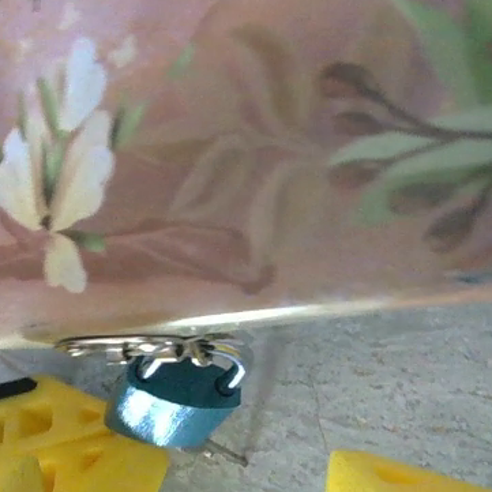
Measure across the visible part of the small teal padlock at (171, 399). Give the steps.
True size ≈ 3.1 cm
Endpoints: (111, 399), (239, 399)
Size in pixels = 239 - 111 = 128 px
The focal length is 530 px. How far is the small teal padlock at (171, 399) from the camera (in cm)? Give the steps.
Distance from the camera = focal length × true size / size in pixels = 530 × 3.1 / 128 = 12.8 cm
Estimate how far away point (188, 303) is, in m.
0.07
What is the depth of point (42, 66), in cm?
7.3
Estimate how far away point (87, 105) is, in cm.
7.0
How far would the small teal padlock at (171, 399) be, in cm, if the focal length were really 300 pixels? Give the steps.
Distance from the camera = focal length × true size / size in pixels = 300 × 3.1 / 128 = 7.3 cm
